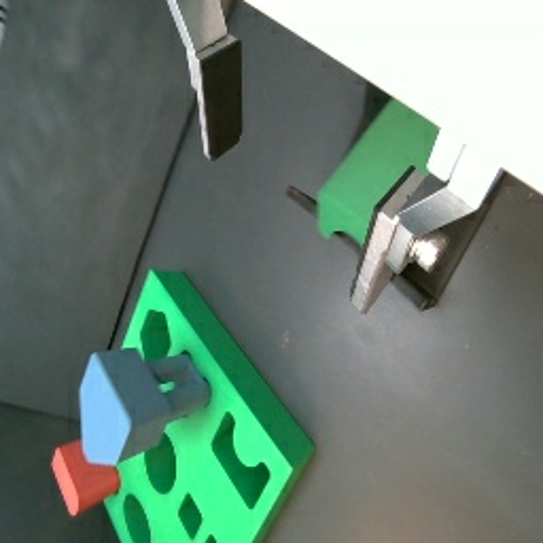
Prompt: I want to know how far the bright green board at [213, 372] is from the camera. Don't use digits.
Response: thirty-three centimetres

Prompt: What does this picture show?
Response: A robot or hand-held gripper is over a dark grey surface with a green block near its fingers and a green shape-sorting board with a blue and a red piece in it.

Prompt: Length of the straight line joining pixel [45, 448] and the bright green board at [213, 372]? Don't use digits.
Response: thirty-three centimetres

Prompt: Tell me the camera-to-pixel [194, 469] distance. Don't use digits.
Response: thirty-four centimetres

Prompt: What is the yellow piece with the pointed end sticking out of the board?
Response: It's blue, not yellow; it looks like a shape-sorter peg.

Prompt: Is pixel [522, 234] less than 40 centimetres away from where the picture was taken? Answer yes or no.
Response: yes

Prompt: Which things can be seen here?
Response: A green board with shaped holes, a blue piece, a red piece, a green block and metal gripper fingers with dark pads.

